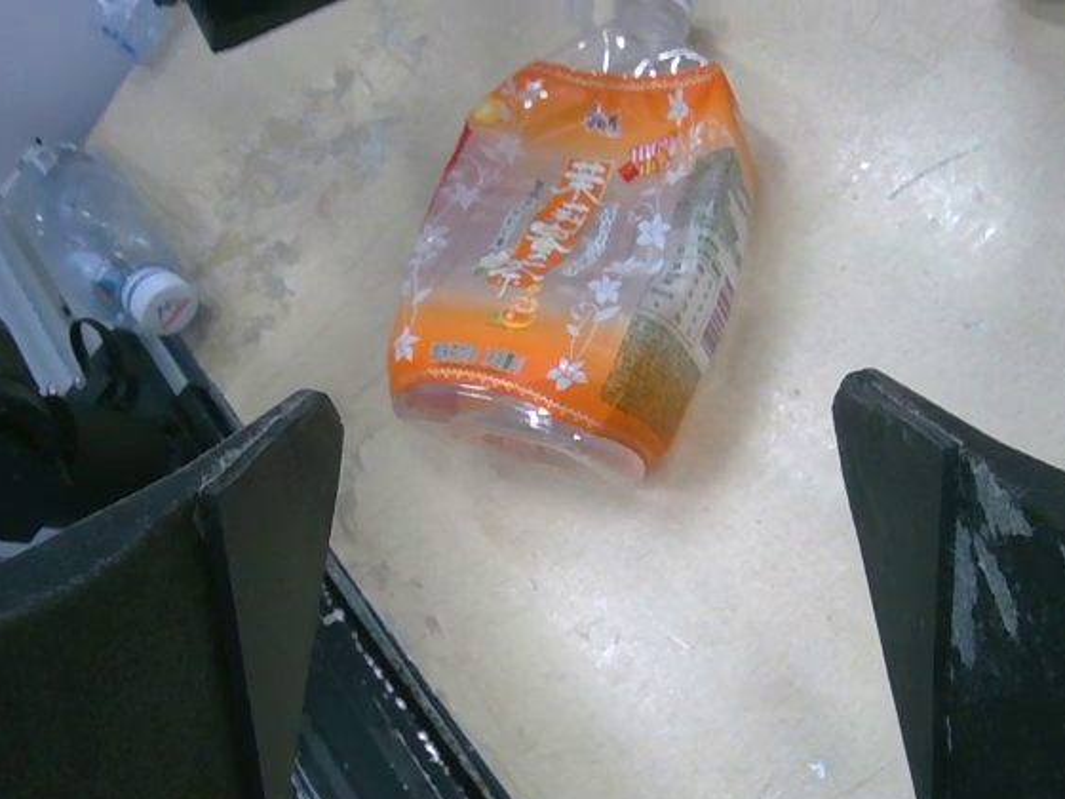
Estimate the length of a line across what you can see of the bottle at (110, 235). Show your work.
Physical size ~ 6.8 cm
Edges: (54, 273), (145, 213)
Size in pixels = sqrt((145 - 54)**2 + (273 - 213)**2) = 109 px
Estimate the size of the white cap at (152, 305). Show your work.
Physical size ~ 3.7 cm
Edges: (136, 322), (180, 278)
Size in pixels = sqrt((180 - 136)**2 + (322 - 278)**2) = 62 px
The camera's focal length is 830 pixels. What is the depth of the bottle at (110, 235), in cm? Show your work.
Depth = focal length * physical size / size in pixels = 830 * 6.8 / 109 = 51.8 cm
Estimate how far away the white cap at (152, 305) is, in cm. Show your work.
Depth = focal length * physical size / size in pixels = 830 * 3.7 / 62 = 49.5 cm
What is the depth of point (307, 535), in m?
0.130
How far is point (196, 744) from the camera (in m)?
0.094
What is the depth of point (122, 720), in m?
0.079
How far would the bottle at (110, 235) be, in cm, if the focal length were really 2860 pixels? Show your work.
Depth = focal length * physical size / size in pixels = 2860 * 6.8 / 109 = 178.4 cm
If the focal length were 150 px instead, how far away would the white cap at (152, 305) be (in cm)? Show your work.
Depth = focal length * physical size / size in pixels = 150 * 3.7 / 62 = 9.0 cm
